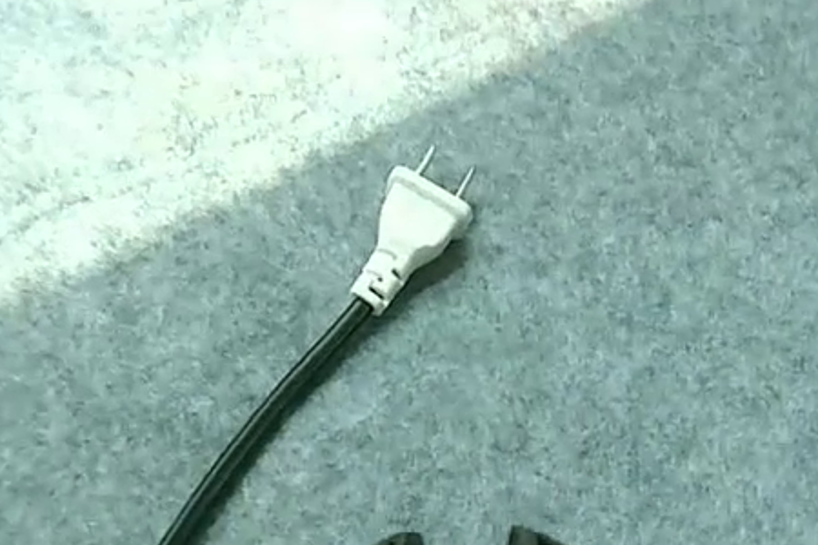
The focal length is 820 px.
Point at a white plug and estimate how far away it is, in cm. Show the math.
Pixel: (422, 215)
Endpoints: (379, 221), (448, 244)
Apparent size = sqrt((448 - 379)**2 + (244 - 221)**2) = 73 px
Actual size ~ 1.9 cm
Depth = focal length * actual size / apparent size = 820 * 1.9 / 73 = 21.3 cm
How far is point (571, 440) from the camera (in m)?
0.22
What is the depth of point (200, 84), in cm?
23.0
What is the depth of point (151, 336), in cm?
19.7
